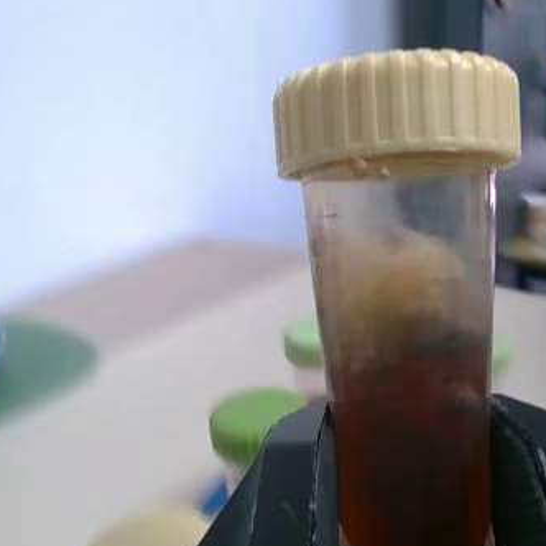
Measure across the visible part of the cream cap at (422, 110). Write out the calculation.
Physical size ≈ 3.1 cm
Edges: (276, 118), (519, 105)
Size in the image = √((519 − 276)² + (118 − 105)²) = 243 px
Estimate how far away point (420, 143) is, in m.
0.074
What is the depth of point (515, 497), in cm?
7.9
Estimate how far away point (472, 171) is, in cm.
8.1
